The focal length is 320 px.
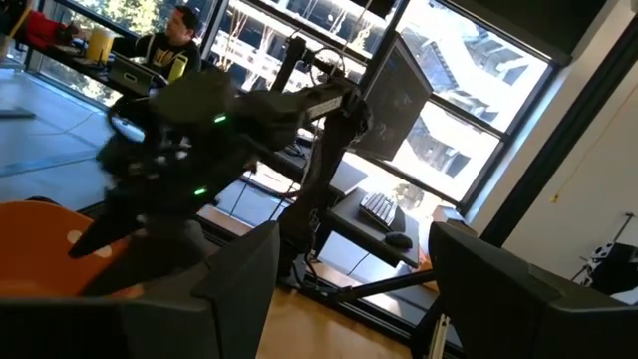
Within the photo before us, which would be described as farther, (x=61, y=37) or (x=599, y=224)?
(x=599, y=224)

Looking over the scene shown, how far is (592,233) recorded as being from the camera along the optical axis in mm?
3085

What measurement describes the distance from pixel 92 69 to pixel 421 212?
3361 millimetres

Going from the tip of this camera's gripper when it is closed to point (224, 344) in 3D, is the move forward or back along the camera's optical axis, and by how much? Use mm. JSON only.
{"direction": "back", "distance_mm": 46}

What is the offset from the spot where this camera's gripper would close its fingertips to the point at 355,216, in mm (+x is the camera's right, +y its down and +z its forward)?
(114, 109, 1100)

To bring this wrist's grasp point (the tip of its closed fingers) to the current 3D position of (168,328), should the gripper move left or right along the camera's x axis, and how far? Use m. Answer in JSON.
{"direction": "left", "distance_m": 0.032}

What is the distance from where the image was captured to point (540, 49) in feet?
10.396

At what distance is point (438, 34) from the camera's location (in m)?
3.397

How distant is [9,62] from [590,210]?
5993mm

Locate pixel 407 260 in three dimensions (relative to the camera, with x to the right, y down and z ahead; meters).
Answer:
(0.289, 0.266, 1.094)

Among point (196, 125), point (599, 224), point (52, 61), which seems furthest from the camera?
point (52, 61)

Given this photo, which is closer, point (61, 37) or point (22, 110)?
point (61, 37)

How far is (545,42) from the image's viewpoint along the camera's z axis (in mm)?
3149

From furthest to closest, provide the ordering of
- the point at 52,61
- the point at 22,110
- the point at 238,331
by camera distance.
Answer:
1. the point at 52,61
2. the point at 22,110
3. the point at 238,331

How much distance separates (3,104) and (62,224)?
10.865ft

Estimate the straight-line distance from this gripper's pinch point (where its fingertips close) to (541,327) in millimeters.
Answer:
61

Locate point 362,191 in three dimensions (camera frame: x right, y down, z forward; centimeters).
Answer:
(18.6, 4.3, 149.0)

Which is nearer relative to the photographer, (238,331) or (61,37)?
(238,331)

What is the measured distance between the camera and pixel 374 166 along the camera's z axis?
3.756 meters

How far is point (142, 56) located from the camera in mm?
2322

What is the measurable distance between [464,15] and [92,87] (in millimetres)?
3978

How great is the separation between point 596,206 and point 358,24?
291.2 cm

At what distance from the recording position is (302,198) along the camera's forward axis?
67.6cm

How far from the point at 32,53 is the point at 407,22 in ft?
13.046

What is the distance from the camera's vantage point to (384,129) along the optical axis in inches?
47.38

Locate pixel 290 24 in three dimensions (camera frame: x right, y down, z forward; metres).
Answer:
(-0.324, -1.628, 3.306)

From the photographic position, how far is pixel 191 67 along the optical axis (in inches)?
95.80
